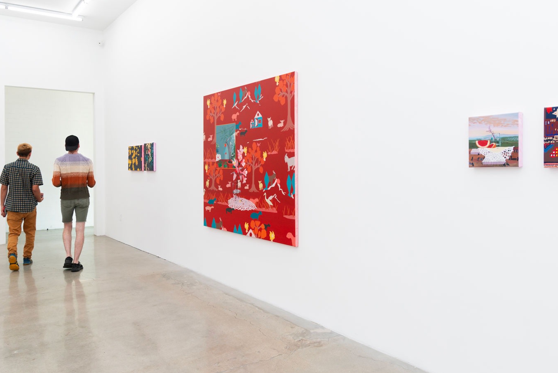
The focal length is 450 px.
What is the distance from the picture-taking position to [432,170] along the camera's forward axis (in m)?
2.88

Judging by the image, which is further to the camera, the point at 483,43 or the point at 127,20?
the point at 127,20

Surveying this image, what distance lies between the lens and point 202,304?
4.39 metres

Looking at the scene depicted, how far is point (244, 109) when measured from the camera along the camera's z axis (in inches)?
182

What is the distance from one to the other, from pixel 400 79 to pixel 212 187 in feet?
9.40

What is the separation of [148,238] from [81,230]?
136cm

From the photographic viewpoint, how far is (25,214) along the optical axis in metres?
6.09

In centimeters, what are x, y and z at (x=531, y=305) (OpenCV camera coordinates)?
(135, 63, 240)

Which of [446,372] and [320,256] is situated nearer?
[446,372]

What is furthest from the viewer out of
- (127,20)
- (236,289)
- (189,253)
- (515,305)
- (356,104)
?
(127,20)

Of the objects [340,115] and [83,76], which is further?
[83,76]

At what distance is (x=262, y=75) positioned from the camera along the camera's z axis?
4.43m

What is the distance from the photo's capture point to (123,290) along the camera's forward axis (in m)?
4.92

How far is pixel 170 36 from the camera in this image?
6.32 meters

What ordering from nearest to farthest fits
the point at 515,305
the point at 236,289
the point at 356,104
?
the point at 515,305
the point at 356,104
the point at 236,289

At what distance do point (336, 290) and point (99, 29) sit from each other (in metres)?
7.90

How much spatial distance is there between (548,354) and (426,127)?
4.75ft

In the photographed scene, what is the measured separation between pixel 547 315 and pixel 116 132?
25.6 feet

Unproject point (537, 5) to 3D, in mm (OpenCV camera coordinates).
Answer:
(1375, -963, 2327)

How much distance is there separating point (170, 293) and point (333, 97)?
8.94ft

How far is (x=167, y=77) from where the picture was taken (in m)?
6.45

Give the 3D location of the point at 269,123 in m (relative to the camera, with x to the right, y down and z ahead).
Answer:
(-0.09, -0.60, 4.25)

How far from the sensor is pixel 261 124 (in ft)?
14.3
